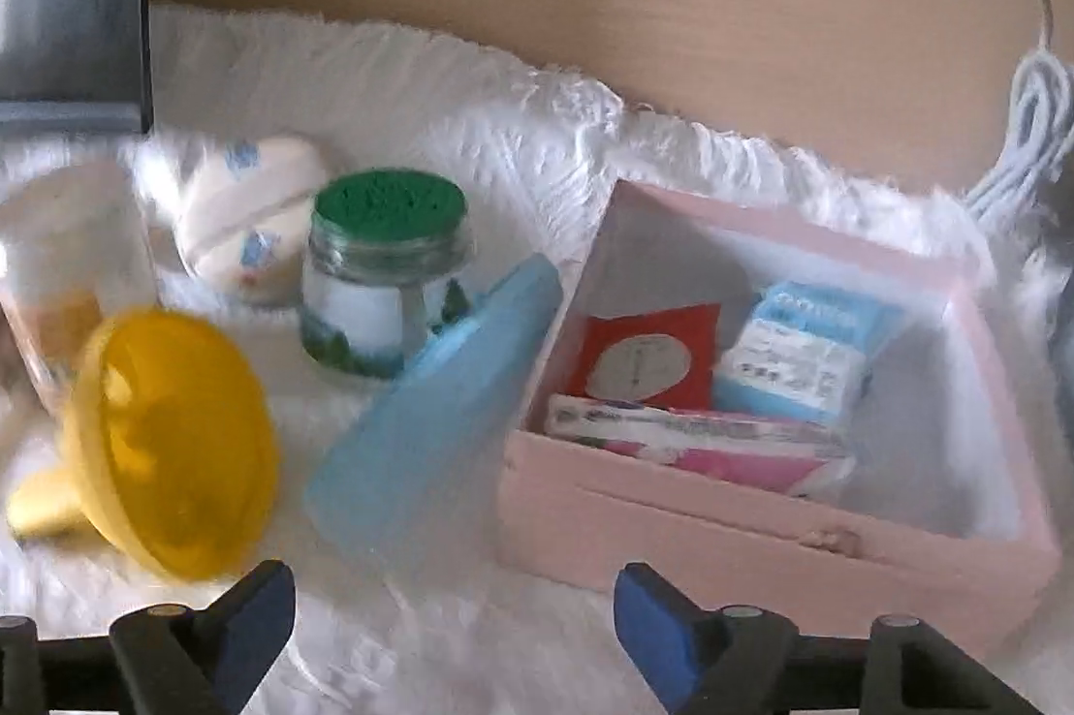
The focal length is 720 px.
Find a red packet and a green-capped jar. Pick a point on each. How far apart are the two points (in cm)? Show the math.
Red packet: pixel (654, 359), depth ≈ 30.1 cm
Green-capped jar: pixel (391, 250), depth ≈ 27.4 cm
Difference in the image plane ≈ 11.8 cm
Depth difference = 30.1 - 27.4 = 2.7 cm
Straight-line distance = √(difference in the image plane² + depth difference²) = √(11.8² + 2.7²) = 12.1 cm
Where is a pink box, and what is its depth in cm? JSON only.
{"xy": [972, 509], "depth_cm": 23.8}
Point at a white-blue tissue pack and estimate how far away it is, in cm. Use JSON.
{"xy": [805, 351], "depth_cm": 27.3}
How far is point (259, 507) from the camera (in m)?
0.252
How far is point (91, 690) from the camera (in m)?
0.079
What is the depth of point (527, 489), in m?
0.225
